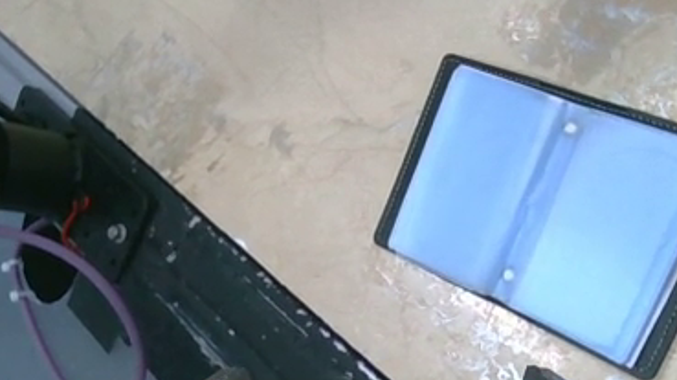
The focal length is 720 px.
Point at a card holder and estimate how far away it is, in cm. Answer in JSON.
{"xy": [571, 208], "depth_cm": 31.9}
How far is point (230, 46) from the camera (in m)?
0.46
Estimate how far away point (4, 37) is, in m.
0.62
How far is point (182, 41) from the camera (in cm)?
48.4
